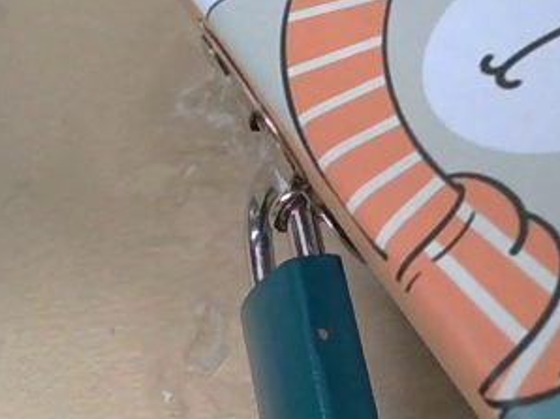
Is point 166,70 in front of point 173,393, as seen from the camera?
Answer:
No.
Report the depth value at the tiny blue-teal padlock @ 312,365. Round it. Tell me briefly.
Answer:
In camera coordinates, the tiny blue-teal padlock @ 312,365 has a depth of 8cm.
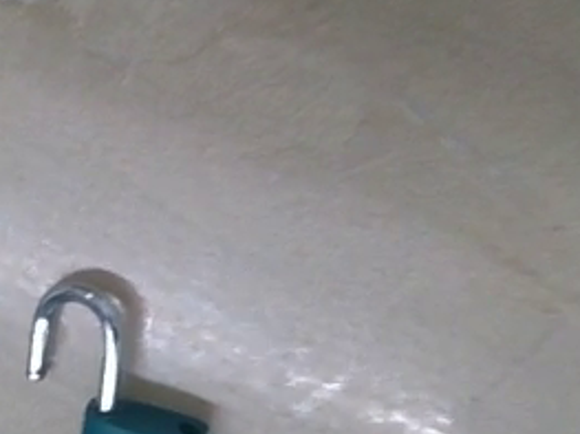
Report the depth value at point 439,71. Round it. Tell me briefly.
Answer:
In camera coordinates, point 439,71 has a depth of 15cm.
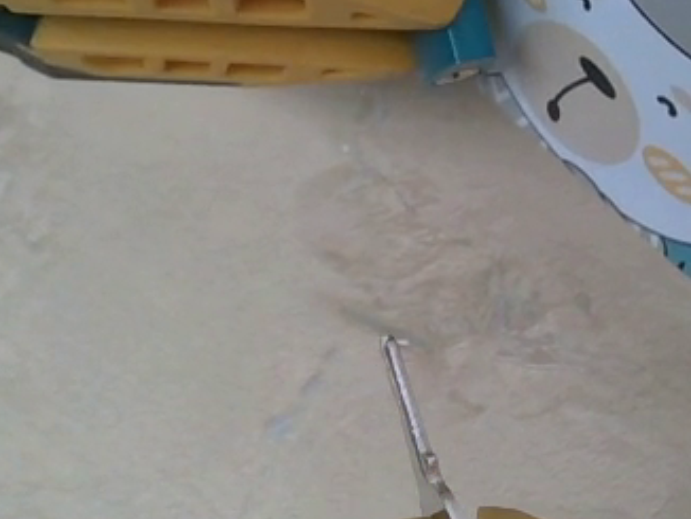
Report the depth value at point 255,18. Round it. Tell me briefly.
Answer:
In camera coordinates, point 255,18 has a depth of 12cm.
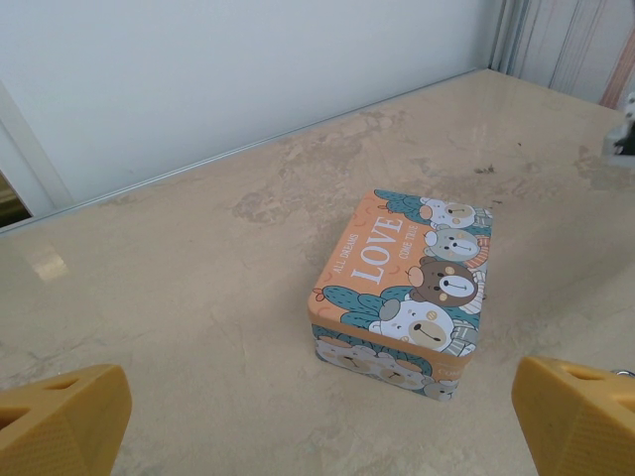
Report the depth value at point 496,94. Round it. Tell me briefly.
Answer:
In camera coordinates, point 496,94 has a depth of 74cm.
